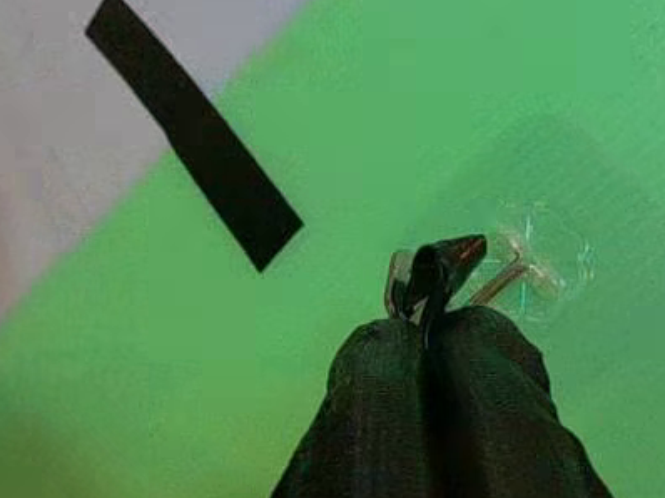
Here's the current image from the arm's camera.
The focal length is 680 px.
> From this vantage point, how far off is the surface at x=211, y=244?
Approximately 17.8 centimetres.
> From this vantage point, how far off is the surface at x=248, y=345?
Approximately 16.6 centimetres.
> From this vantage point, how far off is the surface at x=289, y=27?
Approximately 18.0 centimetres.
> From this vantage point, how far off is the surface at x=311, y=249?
Approximately 16.2 centimetres.
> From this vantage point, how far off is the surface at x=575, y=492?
Approximately 6.1 centimetres.
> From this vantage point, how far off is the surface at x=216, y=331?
Approximately 17.1 centimetres.
